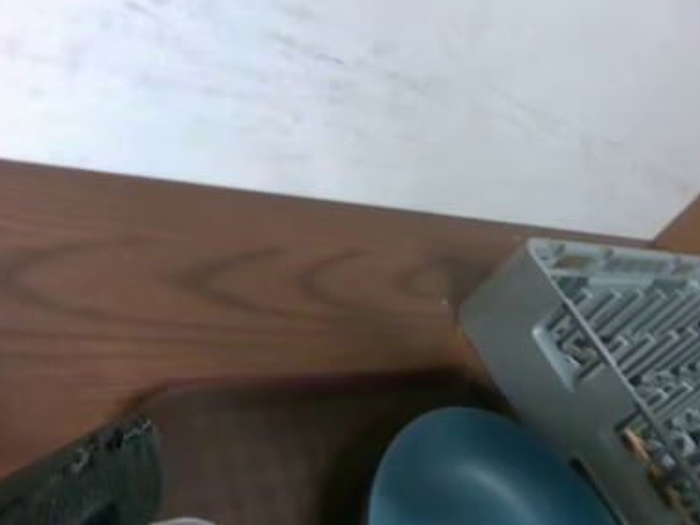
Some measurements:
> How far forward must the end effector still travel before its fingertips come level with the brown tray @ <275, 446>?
Approximately 7.8 inches
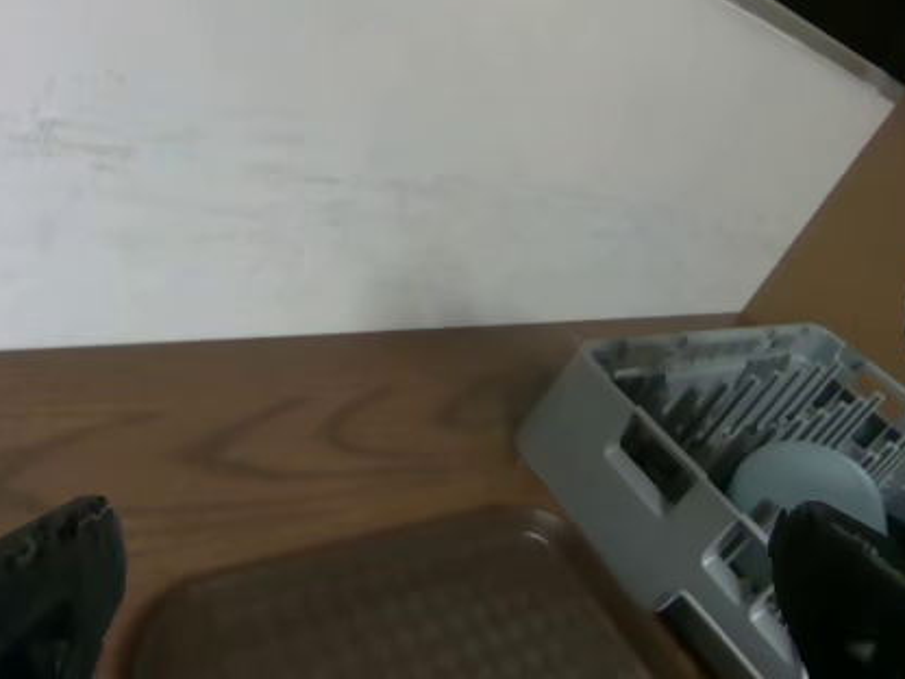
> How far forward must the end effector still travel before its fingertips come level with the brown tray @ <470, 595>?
Approximately 9.1 inches
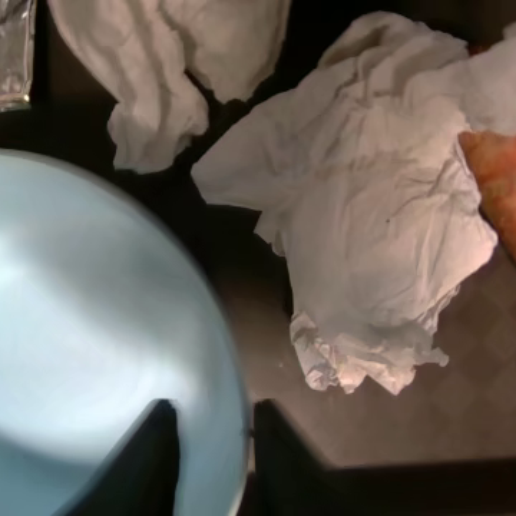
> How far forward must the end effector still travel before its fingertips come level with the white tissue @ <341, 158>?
Approximately 1.8 inches
